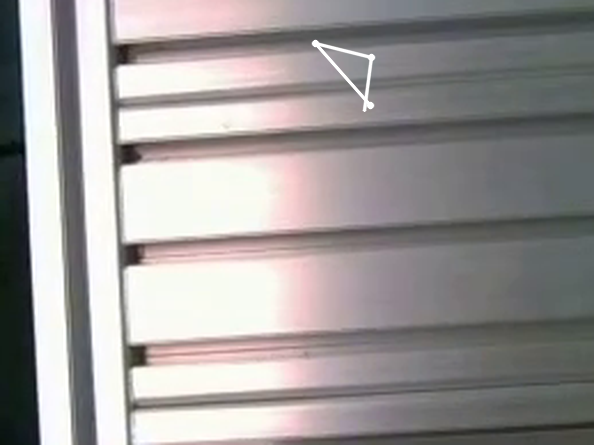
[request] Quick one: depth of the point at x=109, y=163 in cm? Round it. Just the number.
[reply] 37
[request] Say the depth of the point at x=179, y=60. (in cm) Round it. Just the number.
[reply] 38
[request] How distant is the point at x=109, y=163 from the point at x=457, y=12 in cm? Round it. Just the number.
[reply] 15
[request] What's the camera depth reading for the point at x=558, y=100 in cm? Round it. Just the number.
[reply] 35
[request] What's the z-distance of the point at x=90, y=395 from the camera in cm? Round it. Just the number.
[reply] 36
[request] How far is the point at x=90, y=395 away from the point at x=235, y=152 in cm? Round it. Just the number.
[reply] 11
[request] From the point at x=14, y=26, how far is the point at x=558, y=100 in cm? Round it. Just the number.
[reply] 109
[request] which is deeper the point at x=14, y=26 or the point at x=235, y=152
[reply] point at x=14, y=26
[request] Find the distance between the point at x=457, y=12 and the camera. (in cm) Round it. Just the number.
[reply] 36
